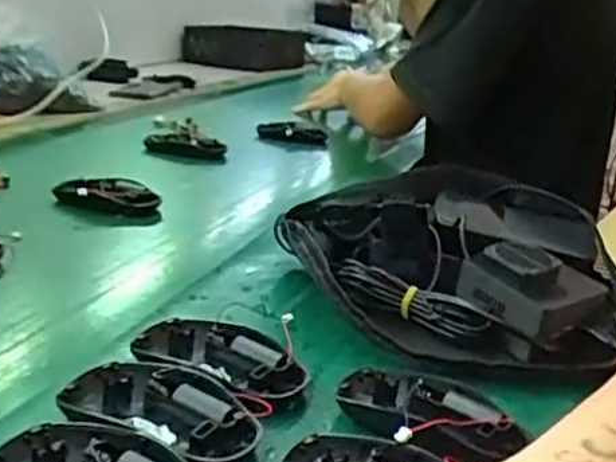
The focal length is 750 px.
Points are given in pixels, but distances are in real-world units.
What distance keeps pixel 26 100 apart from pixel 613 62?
2.680 ft

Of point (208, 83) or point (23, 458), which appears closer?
point (23, 458)

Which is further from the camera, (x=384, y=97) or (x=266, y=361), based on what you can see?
(x=384, y=97)

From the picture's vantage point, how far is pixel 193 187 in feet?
2.82

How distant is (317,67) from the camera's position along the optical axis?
81.59 inches

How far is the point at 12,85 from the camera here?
98.7 cm

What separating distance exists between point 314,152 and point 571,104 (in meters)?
0.37

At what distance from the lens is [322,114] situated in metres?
1.31

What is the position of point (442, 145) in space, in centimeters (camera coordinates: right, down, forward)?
(17.4, -11.1, 97.3)

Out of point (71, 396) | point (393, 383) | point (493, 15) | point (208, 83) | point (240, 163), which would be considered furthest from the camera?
point (208, 83)

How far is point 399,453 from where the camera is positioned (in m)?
0.36

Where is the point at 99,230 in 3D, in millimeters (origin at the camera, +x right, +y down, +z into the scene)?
(-181, -1, 652)

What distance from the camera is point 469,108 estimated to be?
3.133 ft

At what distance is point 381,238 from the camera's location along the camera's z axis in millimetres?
586

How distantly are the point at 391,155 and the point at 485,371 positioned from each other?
66.0 cm

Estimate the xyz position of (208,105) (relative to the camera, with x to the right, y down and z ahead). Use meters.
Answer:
(-0.178, -0.225, 1.346)

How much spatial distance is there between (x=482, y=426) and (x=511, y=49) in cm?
66.1

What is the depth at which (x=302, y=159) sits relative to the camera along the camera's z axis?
1.04m

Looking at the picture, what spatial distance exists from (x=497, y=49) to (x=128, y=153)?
480mm

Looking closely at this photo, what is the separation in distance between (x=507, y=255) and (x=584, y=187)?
2.258 feet

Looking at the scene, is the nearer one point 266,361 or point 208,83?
point 266,361

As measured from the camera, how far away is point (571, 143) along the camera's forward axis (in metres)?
1.09

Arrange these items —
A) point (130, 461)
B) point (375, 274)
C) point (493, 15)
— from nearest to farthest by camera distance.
point (130, 461)
point (375, 274)
point (493, 15)
